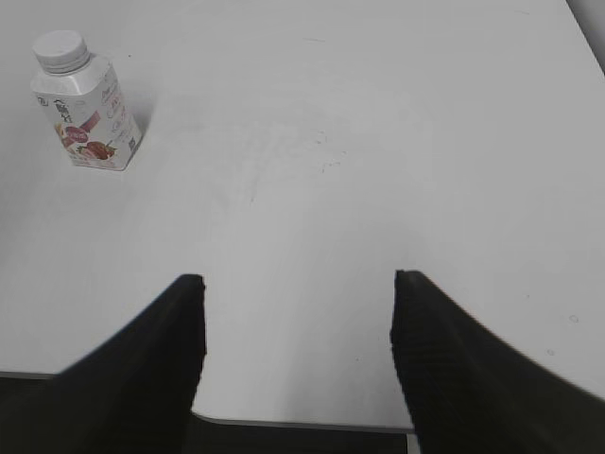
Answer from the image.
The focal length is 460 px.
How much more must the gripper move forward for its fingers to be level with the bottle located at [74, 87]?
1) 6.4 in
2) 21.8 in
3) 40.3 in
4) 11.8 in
4
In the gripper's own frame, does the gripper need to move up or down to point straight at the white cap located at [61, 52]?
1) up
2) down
1
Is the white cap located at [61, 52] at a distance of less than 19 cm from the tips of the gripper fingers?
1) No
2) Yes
1
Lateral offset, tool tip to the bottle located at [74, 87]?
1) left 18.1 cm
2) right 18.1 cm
1
